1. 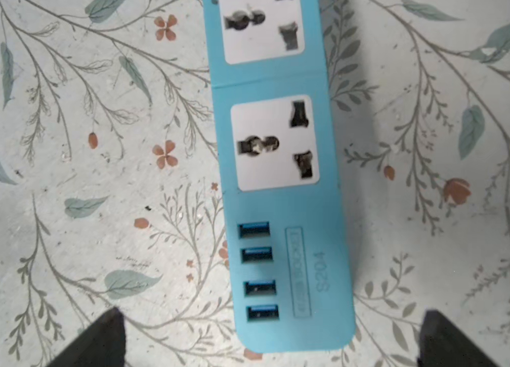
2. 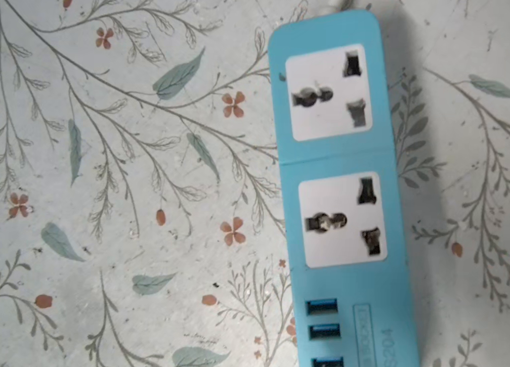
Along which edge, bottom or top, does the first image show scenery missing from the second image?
Bottom
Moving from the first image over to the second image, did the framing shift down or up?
Up
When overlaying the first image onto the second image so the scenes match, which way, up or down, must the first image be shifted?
Down
